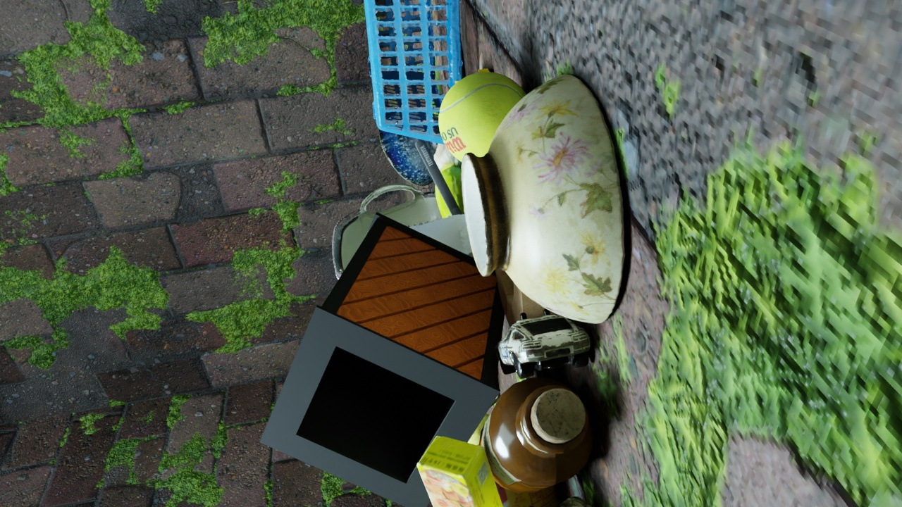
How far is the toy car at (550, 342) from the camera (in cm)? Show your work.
Opposite edges: (498, 346), (591, 346)
Actual span ≈ 6.2 cm
Span in pixels = 591 - 498 = 93 px
Focal length ≈ 650 px
Distance from the camera = focal length × actual span / span in pixels = 650 × 6.2 / 93 = 43.3 cm
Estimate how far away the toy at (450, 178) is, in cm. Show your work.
Opposite edges: (443, 144), (448, 217)
Actual span ≈ 8.7 cm
Span in pixels = √((448 - 443)² + (217 - 144)²) = 73 px
Distance from the camera = focal length × actual span / span in pixels = 650 × 8.7 / 73 = 77.5 cm
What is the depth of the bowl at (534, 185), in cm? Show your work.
Opposite edges: (561, 75), (586, 322)
Actual span ≈ 14.3 cm
Span in pixels = √((586 - 561)² + (322 - 75)²) = 248 px
Distance from the camera = focal length × actual span / span in pixels = 650 × 14.3 / 248 = 37.5 cm
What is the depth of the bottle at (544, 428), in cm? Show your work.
Opposite edges: (536, 377), (536, 492)
Actual span ≈ 7.6 cm
Span in pixels = 492 - 377 = 115 px
Distance from the camera = focal length × actual span / span in pixels = 650 × 7.6 / 115 = 43.0 cm
